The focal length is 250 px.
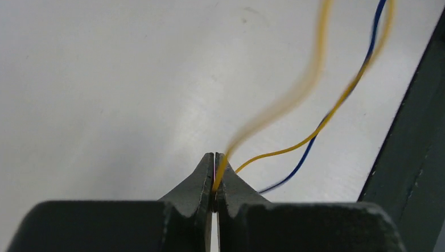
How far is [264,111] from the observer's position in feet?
0.91

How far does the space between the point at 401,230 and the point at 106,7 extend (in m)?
0.43

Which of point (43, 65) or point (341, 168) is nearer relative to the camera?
point (43, 65)

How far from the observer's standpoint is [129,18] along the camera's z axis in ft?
0.82

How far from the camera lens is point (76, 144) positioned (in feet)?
0.76

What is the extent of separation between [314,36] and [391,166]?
0.19 meters

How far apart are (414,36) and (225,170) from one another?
375 mm

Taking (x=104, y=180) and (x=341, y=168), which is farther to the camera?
(x=341, y=168)

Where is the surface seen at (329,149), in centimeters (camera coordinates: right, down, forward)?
(12.7, 2.8, 29.5)

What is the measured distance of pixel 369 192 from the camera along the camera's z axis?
30.6cm

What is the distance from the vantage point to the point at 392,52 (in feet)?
1.07

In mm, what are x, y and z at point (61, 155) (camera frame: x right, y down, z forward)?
(-150, 27, 226)

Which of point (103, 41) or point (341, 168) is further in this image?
point (341, 168)

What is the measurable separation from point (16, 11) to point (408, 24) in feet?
1.51

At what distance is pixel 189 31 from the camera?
0.26m

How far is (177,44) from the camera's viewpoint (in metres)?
0.26

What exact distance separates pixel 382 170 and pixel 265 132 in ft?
0.55

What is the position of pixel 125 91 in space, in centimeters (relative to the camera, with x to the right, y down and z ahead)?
(-9.6, -3.4, 24.4)

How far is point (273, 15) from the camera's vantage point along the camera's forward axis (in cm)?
28.9

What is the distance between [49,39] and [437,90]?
478mm

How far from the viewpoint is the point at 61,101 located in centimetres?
22.9
